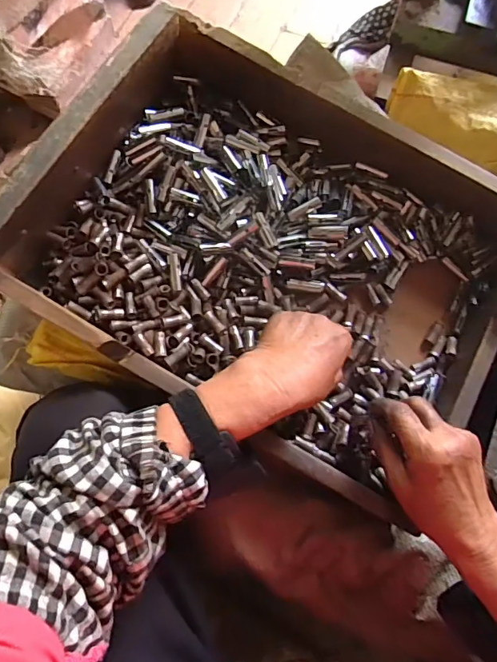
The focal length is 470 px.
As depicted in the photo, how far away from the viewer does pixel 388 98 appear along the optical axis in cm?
60.1

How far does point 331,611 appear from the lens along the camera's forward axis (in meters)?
0.48

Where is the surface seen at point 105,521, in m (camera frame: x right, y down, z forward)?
(-0.097, 0.127, 0.336)

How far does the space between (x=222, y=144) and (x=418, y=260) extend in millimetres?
242

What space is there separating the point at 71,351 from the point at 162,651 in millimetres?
276

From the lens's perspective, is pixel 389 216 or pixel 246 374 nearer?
pixel 246 374

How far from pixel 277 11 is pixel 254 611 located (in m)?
1.23

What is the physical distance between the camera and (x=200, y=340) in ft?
1.48

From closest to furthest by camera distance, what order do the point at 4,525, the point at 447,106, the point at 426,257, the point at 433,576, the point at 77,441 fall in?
the point at 4,525
the point at 77,441
the point at 433,576
the point at 426,257
the point at 447,106

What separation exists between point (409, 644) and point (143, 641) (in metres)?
0.24

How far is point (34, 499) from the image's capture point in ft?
1.08

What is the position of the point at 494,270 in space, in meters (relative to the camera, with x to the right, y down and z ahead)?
(0.258, -0.065, 0.489)

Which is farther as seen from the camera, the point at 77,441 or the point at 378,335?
the point at 378,335

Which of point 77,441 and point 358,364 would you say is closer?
point 77,441

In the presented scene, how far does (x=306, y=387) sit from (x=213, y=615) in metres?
0.55

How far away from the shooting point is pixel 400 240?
0.49 metres

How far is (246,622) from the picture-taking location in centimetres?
78.0

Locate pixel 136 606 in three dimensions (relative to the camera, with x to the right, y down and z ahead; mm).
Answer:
(-95, 231, 429)

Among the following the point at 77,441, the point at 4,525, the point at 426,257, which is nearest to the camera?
the point at 4,525

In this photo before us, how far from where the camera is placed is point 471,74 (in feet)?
1.95

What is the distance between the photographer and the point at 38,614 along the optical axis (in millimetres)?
296

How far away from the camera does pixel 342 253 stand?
48.5 centimetres

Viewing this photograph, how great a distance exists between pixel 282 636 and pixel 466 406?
54.2 centimetres
